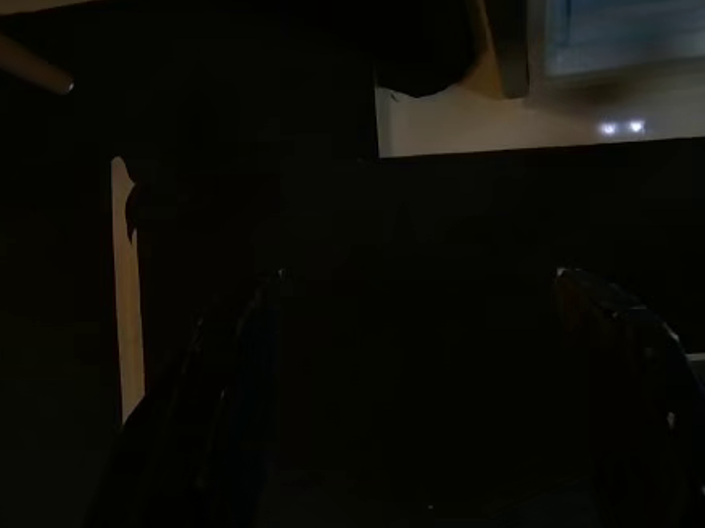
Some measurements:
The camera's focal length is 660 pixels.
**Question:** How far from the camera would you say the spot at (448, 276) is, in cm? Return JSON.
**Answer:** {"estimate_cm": 63.6}

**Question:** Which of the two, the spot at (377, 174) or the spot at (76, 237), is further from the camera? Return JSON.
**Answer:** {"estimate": "spot at (76, 237)"}

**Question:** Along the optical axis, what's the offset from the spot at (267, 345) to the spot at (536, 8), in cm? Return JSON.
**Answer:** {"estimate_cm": 24.8}

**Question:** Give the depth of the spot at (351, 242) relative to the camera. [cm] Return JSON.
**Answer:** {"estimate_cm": 66.0}

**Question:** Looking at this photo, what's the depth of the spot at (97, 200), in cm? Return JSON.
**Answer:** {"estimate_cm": 74.1}

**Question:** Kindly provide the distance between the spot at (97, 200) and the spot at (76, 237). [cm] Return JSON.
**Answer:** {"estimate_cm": 5.0}

